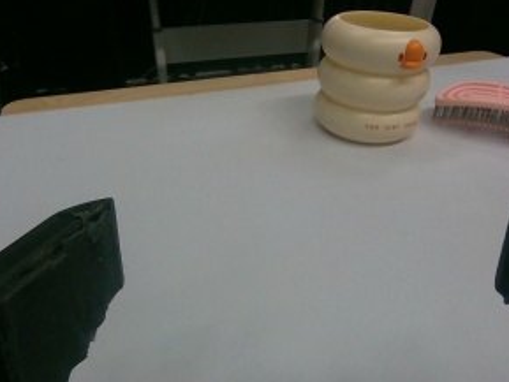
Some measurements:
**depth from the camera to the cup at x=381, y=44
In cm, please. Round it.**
Approx. 30 cm.

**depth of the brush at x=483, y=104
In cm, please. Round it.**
Approx. 38 cm.

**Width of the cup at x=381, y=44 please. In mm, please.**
Approx. 99 mm.

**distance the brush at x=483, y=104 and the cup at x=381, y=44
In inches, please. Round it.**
Approx. 6 in.

